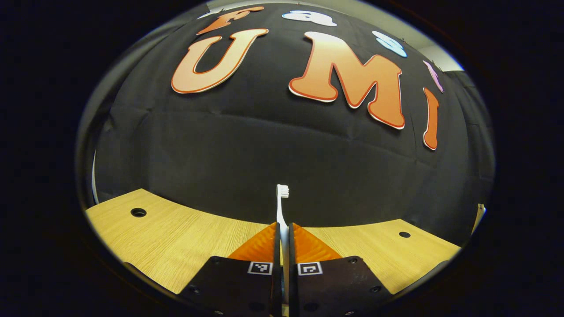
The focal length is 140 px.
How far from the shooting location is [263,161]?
0.334 metres

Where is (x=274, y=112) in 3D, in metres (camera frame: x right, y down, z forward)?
(-0.017, -0.132, 0.311)

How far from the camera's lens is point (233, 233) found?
1.016 ft

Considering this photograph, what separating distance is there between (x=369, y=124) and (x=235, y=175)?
397 mm

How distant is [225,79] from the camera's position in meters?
0.284

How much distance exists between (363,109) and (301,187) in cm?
30.1

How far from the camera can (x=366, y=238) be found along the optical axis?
33.6 centimetres

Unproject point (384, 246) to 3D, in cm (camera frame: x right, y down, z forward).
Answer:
(32.2, 30.3, 27.2)

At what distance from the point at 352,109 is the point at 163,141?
1.806 feet

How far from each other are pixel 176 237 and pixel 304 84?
52.9 centimetres

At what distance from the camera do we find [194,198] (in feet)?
1.137

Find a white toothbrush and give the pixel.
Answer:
[279, 210]

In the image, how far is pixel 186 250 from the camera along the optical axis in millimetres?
188

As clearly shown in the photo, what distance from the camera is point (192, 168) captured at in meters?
0.328

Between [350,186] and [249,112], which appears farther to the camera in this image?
[350,186]

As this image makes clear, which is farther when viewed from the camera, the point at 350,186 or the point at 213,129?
the point at 350,186

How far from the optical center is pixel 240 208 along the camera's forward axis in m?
0.359
